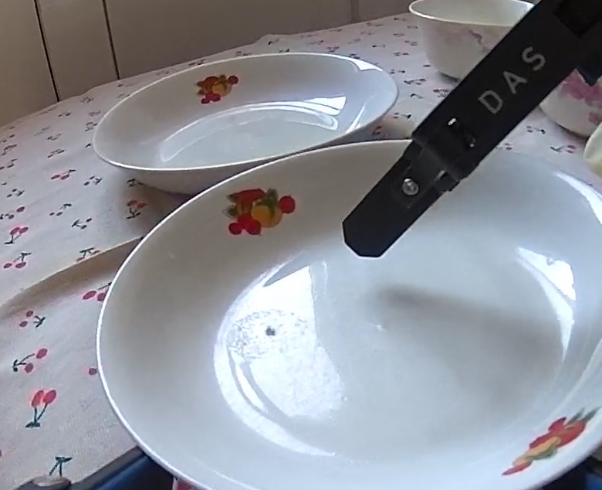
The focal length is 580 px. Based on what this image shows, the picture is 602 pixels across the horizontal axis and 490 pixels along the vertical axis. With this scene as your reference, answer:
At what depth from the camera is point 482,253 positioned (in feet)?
0.66

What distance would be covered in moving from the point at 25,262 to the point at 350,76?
230mm

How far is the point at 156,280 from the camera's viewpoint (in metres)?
0.19

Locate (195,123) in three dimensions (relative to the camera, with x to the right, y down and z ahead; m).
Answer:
(-0.071, -0.082, 0.378)

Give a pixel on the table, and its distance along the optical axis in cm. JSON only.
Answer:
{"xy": [58, 222], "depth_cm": 30.9}

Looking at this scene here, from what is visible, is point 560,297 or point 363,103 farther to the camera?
point 363,103

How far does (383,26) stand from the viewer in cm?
57.5

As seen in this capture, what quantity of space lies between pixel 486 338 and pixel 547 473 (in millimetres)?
70

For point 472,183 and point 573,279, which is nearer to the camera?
point 573,279

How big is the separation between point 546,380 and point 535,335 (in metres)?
0.02

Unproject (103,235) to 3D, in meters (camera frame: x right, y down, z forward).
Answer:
(-0.104, -0.007, 0.290)

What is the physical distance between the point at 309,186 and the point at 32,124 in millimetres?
335

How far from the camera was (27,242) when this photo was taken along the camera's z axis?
29.3 centimetres

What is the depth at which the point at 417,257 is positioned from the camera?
8.07 inches

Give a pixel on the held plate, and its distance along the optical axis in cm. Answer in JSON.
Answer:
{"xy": [382, 345], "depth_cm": 18.0}

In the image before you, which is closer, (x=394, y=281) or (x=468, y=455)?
(x=468, y=455)

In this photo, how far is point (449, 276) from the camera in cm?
19.6

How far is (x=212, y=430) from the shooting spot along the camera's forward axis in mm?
153

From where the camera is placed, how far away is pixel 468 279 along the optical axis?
19.3cm
